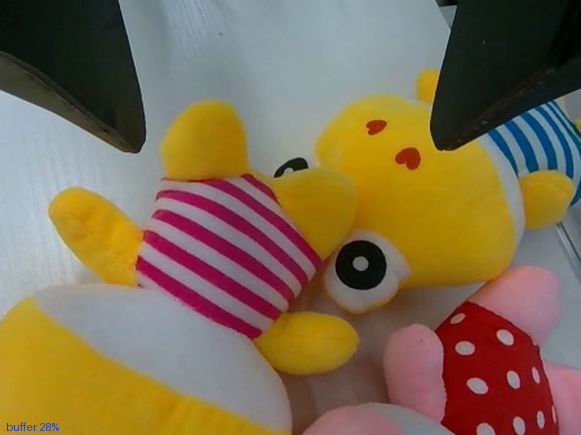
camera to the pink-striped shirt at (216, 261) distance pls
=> It's about 20.5 centimeters away.
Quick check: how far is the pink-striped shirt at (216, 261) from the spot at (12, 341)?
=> That's roughly 7.7 centimeters.
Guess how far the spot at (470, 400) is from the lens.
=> It's roughly 21.9 centimeters from the lens.
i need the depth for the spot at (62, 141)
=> Close to 27.4 centimeters.
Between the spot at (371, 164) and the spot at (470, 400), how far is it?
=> I get 11.3 centimeters.
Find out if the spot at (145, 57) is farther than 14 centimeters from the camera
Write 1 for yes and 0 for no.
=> 1
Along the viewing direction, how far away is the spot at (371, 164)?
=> Roughly 23.8 centimeters.
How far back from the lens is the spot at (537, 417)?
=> The camera is 23.2 centimeters from the spot at (537, 417).
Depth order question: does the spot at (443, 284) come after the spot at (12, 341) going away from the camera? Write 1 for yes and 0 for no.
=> 1
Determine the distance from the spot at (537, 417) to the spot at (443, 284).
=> Around 7.2 centimeters, point to point.
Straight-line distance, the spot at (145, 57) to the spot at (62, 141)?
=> 7.4 centimeters or so.
